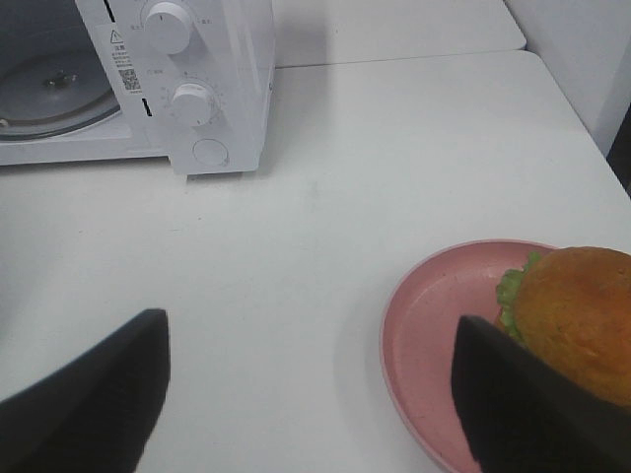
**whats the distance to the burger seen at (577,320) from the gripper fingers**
About 8.8 in

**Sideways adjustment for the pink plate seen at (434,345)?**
Right by 3.7 in

